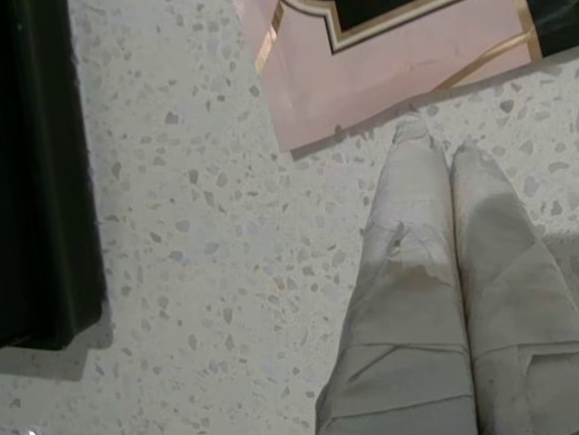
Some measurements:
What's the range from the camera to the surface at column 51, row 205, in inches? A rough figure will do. 7 in
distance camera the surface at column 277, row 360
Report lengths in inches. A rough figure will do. 7 in
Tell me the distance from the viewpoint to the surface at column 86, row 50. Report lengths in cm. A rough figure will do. 19 cm
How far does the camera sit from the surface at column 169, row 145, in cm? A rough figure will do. 18 cm
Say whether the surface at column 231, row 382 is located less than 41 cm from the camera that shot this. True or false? true
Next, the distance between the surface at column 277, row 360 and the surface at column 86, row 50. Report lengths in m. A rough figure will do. 0.10 m
